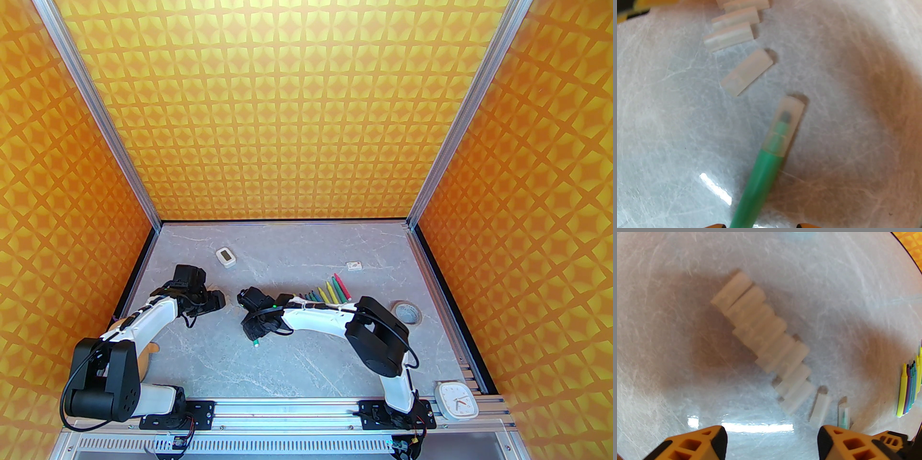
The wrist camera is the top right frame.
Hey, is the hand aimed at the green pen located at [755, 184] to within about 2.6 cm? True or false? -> True.
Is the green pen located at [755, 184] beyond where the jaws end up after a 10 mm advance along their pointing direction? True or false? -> True.
